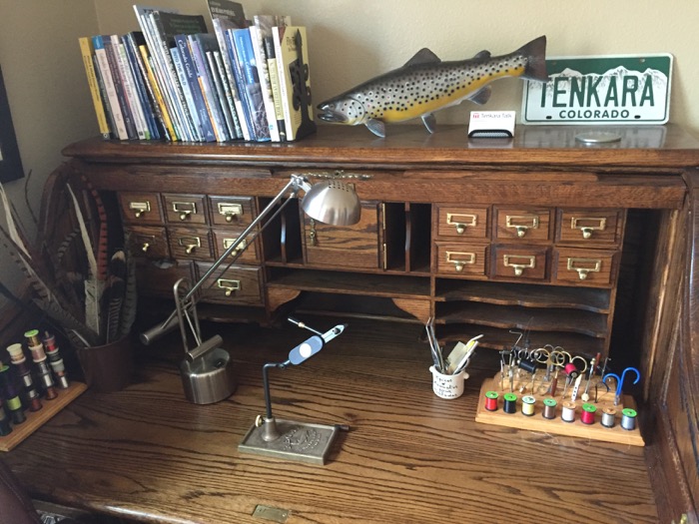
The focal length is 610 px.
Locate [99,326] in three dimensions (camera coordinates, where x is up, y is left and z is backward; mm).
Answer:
(-141, 542, -1332)

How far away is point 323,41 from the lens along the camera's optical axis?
4.98 feet

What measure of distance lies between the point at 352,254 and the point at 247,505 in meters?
0.54

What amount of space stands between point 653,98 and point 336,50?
74cm

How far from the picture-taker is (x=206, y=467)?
1.10 m

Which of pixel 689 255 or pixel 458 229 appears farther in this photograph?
pixel 458 229

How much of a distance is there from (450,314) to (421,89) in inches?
19.2

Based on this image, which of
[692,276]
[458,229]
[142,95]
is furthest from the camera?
[142,95]

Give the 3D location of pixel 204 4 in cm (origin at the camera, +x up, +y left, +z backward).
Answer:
(66, 37, -157)

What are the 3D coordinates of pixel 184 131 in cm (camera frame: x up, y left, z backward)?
(30, 38, -141)

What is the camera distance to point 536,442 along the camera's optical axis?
44.3 inches

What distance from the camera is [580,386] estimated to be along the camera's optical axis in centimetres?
123

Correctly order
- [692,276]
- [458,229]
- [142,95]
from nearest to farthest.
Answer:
[692,276] < [458,229] < [142,95]

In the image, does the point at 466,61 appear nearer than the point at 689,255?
No

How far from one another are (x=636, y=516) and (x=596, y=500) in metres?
0.06

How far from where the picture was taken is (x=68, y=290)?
134 cm

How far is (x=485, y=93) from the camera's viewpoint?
4.53 ft

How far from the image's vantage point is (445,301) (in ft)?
4.44

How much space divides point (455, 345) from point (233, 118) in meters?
0.72

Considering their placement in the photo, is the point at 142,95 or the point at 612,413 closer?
the point at 612,413

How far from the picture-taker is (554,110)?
4.64ft

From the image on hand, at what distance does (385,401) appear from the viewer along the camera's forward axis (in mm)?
1261

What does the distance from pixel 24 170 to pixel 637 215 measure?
4.70 ft
